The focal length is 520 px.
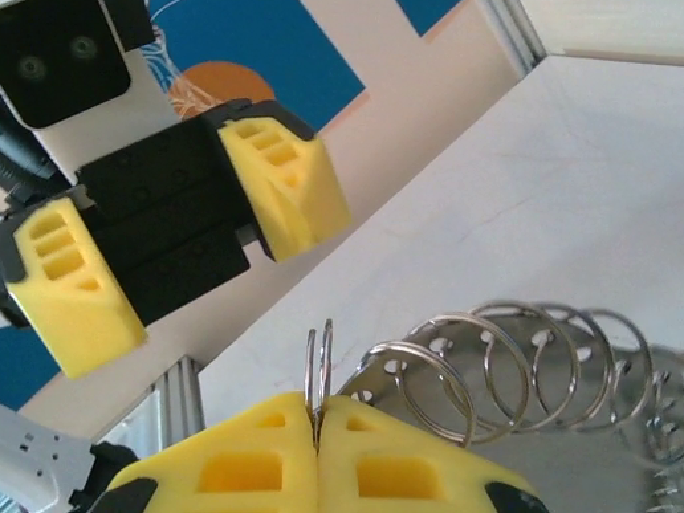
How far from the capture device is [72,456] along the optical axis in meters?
0.488

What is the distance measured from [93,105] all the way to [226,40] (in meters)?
0.550

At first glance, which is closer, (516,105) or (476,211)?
(476,211)

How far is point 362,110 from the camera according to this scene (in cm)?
77.7

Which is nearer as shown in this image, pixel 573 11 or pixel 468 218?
pixel 468 218

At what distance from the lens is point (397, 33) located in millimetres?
749

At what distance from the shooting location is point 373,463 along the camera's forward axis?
7.3cm

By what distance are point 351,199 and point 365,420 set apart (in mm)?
759

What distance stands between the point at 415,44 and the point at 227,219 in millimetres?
645

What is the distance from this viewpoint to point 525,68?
82.8cm

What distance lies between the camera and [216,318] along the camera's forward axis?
832 millimetres

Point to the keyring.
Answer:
(516, 367)

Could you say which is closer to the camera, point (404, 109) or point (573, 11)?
point (573, 11)

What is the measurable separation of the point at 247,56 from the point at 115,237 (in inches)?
22.20

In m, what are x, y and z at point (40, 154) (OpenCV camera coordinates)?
(-0.142, -0.048, 0.234)

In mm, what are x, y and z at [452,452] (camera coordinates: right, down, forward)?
(15, 27, 73)

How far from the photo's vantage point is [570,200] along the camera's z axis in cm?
55.5

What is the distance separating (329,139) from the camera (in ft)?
2.556
